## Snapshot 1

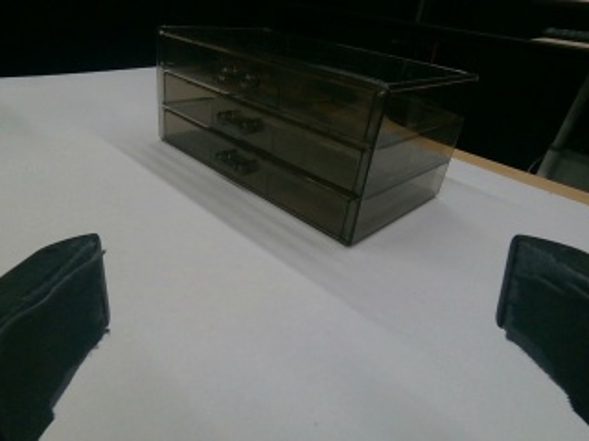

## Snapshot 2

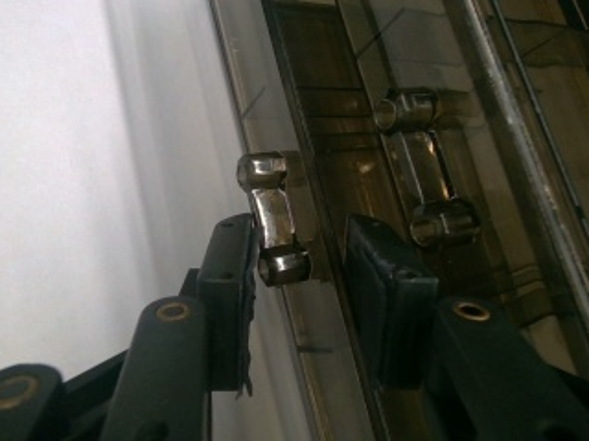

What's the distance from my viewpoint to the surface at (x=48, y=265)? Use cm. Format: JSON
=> {"result_cm": 12.2}
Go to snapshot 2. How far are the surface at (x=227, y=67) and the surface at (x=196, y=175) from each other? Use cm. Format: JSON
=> {"result_cm": 5.1}
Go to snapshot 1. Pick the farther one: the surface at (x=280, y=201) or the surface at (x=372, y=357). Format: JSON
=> {"result": "surface at (x=280, y=201)"}
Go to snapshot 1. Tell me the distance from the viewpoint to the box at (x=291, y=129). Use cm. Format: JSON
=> {"result_cm": 27.1}
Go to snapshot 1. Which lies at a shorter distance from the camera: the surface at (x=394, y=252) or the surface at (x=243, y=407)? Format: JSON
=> {"result": "surface at (x=243, y=407)"}
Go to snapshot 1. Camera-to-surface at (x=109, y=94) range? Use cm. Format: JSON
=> {"result_cm": 51.3}
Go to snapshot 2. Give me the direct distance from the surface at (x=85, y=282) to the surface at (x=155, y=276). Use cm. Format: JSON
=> {"result_cm": 2.2}
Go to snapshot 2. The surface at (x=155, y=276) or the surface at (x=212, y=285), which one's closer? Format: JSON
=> {"result": "surface at (x=212, y=285)"}
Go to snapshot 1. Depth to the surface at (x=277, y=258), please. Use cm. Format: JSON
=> {"result_cm": 24.8}
